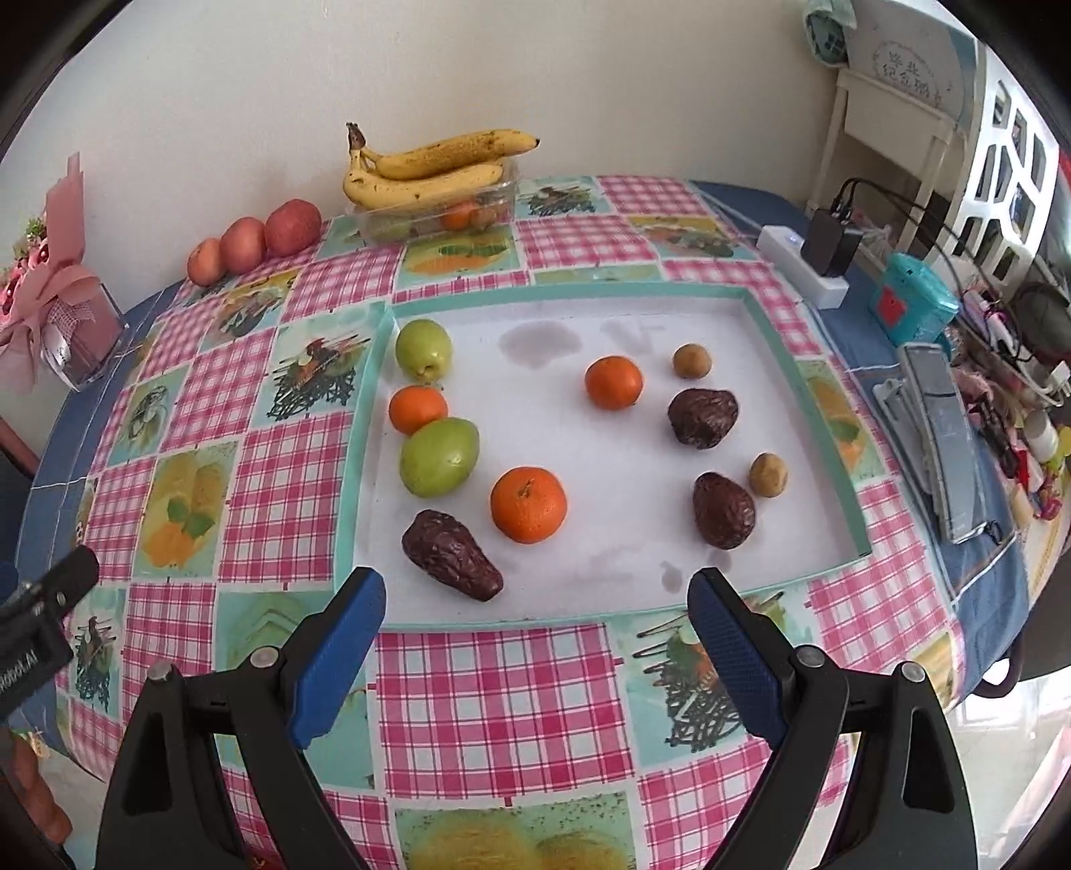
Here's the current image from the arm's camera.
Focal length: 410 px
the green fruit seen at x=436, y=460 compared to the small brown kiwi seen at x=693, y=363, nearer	the green fruit
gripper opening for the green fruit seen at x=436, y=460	4.9 cm
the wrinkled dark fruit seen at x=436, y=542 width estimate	2.7 cm
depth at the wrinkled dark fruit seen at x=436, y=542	18.6 cm
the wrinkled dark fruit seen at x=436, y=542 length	5.3 cm
